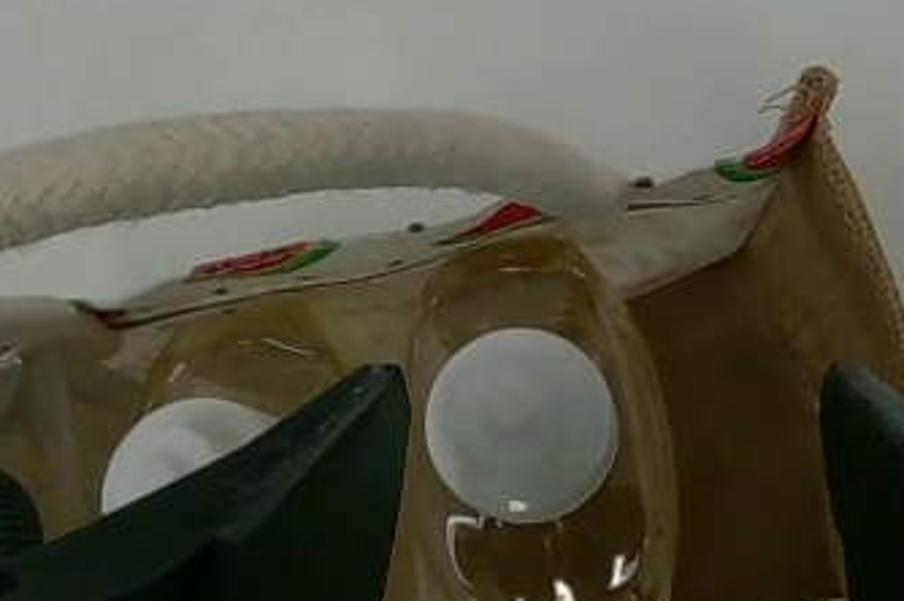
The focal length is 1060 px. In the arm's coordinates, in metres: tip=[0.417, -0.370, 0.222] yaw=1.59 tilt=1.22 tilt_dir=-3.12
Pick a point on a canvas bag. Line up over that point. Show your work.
Canvas bag: pixel (775, 334)
Spot straight below the gripper: (609, 420)
Offset right in the picture ≈ 0.051 m
Offset up in the picture ≈ 0.062 m
Picture right, in the arm's axes = (cos(yaw), sin(yaw)) = (cos(1.59), sin(1.59)) = (-0.019, 1.000)
Picture up, in the arm's axes = (-sin(yaw), cos(yaw)) = (-1.000, -0.019)
Move = offset right * picture right + offset up * picture up = 0.051 * (-0.019, 1.000) + 0.062 * (-1.000, -0.019) = (-0.063, 0.050) m
Goal = tip + move = (0.417, -0.370) + (-0.063, 0.050) = (0.354, -0.320) m
Length of the move = sqrt((-0.063)^2 + 0.050^2) = 0.080 m
Already lined up (within 0.02 m)? 0.080 >= 0.02, so no
